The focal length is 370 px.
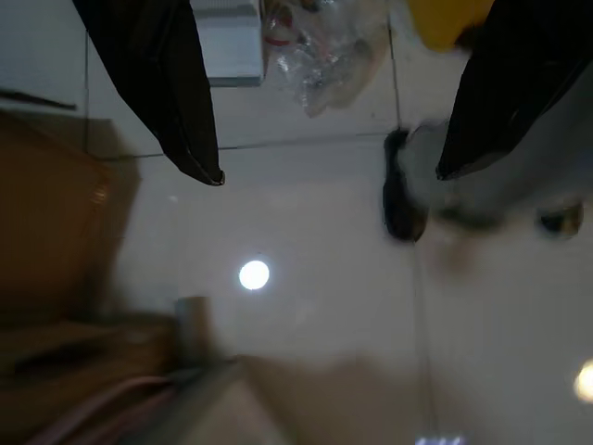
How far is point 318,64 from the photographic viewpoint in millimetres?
632

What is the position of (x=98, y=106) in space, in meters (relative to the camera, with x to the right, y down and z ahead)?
(-0.365, -0.226, 0.671)

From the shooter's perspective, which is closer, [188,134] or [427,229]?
[188,134]

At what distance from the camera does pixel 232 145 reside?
647 mm

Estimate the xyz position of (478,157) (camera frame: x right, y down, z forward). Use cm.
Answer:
(4.7, -1.8, 9.4)

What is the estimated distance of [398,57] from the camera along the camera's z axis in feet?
2.189

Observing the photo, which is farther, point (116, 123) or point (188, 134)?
point (116, 123)

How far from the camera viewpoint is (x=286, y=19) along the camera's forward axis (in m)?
0.618

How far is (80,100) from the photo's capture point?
67.3 centimetres

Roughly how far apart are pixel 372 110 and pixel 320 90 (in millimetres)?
100

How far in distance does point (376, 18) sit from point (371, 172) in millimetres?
266

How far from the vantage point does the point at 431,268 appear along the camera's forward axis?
2.024 feet

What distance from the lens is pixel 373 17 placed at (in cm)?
62.6

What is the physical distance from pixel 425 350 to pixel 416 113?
411 mm

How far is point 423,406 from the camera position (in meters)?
0.600

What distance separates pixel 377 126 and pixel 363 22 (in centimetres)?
17.7

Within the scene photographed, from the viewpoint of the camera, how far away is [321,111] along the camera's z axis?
2.138ft

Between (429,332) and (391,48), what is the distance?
1.666 feet

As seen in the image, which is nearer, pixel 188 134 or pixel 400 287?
pixel 188 134

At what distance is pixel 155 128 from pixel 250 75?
616mm

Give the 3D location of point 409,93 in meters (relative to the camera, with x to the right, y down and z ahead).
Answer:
(0.202, -0.244, 0.659)
